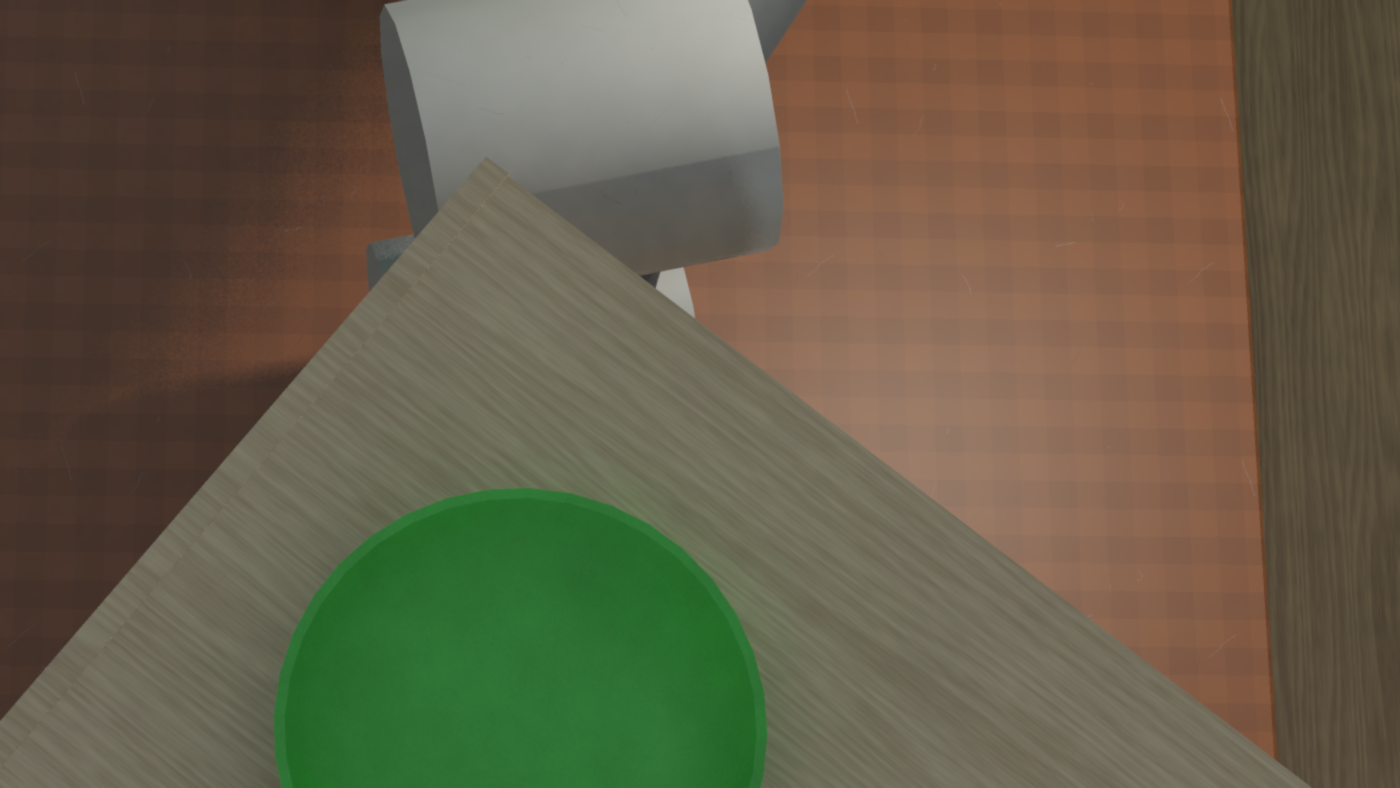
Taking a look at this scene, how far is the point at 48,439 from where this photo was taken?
161.9cm

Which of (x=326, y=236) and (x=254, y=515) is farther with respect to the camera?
(x=326, y=236)

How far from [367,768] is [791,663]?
0.408 feet

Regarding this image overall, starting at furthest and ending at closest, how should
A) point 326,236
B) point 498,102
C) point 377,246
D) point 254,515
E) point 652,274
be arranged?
point 326,236
point 377,246
point 652,274
point 498,102
point 254,515

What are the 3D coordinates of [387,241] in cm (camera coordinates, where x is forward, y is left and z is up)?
(150.7, 12.3, 6.0)

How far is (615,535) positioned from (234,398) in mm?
584

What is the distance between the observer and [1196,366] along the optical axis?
1.68 metres

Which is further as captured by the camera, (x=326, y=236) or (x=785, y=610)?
(x=326, y=236)

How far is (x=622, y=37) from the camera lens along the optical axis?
1250mm

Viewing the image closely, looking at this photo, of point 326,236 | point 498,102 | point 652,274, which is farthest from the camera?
point 326,236

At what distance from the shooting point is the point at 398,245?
1.50m

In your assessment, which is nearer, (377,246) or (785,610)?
(785,610)

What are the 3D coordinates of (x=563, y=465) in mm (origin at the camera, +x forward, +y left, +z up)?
(1102, 39, -21)

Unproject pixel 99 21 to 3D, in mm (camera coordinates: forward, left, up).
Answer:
(1677, 262, 163)

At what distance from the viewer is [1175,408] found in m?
1.67

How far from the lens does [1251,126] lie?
267.3 centimetres

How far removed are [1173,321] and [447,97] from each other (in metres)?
0.54

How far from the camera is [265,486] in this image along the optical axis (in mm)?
1092

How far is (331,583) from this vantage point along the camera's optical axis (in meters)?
1.06

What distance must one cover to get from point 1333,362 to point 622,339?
1579 millimetres

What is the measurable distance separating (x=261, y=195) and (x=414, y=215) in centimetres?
35.8

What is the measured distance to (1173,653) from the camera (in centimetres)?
164.0

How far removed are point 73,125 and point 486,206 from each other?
0.58 metres
